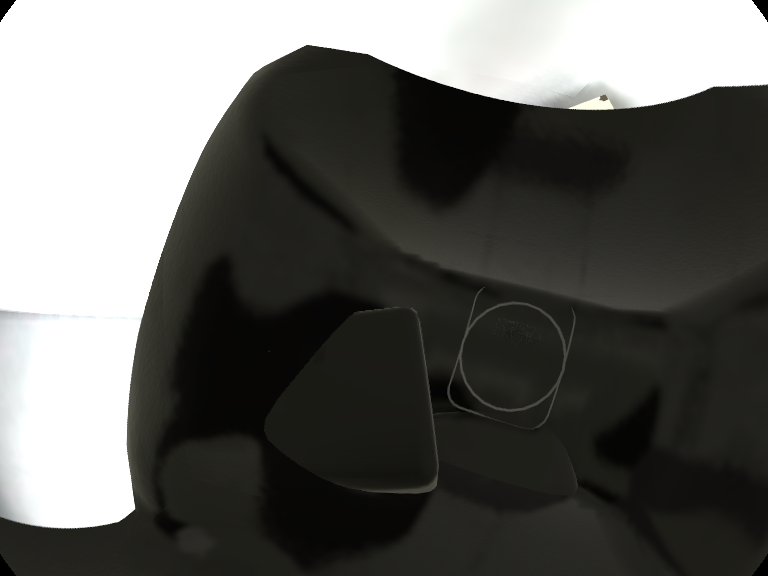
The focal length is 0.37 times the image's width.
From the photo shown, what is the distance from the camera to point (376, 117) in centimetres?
2.0

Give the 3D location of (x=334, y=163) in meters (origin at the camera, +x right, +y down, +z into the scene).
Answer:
(-0.006, -0.014, 0.030)

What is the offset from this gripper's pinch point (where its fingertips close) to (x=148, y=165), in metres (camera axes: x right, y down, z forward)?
(-0.259, -0.118, 0.058)

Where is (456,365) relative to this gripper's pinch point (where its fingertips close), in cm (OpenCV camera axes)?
(2.1, 3.7, -9.5)

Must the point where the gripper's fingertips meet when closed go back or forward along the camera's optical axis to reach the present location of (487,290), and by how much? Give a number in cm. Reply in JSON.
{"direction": "back", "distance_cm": 9.5}

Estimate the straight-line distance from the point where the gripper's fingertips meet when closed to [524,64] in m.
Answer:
0.21

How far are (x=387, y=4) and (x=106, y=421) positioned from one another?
217.4 cm

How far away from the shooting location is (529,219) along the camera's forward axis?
2.8 centimetres

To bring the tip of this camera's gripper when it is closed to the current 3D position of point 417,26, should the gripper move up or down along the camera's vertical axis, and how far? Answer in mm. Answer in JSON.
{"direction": "up", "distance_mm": 162}

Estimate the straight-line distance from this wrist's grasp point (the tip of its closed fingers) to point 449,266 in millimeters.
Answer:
100

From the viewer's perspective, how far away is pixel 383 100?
0.058 ft

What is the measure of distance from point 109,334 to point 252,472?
6.691ft

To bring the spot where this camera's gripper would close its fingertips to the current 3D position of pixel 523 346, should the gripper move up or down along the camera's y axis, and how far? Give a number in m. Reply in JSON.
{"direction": "down", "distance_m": 0.032}

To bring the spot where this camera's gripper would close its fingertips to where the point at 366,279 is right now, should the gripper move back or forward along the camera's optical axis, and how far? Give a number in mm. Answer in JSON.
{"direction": "back", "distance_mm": 99}

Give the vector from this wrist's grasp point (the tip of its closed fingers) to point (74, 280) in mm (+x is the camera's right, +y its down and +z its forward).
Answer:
(-926, -4, 317)

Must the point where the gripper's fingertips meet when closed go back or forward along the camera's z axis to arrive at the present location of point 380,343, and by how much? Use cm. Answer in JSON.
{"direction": "back", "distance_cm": 10.7}

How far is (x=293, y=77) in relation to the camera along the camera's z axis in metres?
0.02

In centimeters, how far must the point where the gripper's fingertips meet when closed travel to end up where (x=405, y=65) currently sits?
15.7

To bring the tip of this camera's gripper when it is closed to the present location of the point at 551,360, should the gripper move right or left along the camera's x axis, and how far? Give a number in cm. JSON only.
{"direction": "right", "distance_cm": 4.1}

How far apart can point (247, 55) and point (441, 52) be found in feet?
0.47
